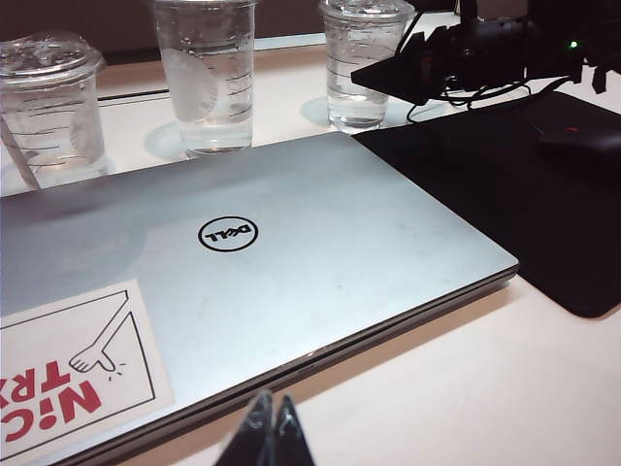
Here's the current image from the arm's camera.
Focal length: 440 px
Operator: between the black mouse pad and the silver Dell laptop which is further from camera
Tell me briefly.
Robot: The black mouse pad.
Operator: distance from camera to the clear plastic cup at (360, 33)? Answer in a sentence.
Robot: The camera is 423 millimeters from the clear plastic cup at (360, 33).
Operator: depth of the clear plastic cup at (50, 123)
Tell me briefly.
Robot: Roughly 309 millimeters.
